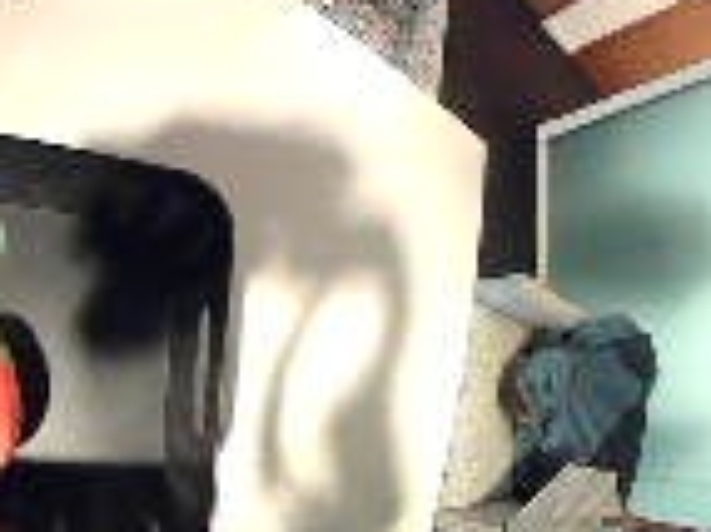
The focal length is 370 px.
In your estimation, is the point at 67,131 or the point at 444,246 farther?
the point at 444,246

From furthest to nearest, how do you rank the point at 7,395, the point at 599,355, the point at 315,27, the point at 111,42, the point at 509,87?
the point at 509,87
the point at 599,355
the point at 315,27
the point at 111,42
the point at 7,395

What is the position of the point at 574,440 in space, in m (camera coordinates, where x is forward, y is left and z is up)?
(1.166, -0.809, -0.620)

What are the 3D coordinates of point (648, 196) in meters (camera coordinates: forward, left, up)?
(1.847, -1.730, 0.421)

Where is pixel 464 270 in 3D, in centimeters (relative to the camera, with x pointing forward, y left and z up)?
(63.9, -19.1, -0.8)

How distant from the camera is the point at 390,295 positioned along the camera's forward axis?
20.80 inches

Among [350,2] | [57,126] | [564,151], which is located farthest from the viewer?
[564,151]

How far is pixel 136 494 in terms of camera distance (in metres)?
0.257

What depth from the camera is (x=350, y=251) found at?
498mm

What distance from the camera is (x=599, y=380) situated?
1.189 m

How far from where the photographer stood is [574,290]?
2135 mm

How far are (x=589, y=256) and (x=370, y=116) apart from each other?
2119 mm

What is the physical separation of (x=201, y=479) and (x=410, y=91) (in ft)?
2.152

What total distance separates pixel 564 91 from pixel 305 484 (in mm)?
4542

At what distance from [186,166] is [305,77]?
23.4cm

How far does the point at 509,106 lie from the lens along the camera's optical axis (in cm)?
268.5

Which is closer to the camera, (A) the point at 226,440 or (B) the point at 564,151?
(A) the point at 226,440

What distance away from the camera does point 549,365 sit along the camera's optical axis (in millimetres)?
1148

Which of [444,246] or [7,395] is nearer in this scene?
[7,395]

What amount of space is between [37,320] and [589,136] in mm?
3057

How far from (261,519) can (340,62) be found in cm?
64.8

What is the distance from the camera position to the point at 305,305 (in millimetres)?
445

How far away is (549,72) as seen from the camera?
11.584ft
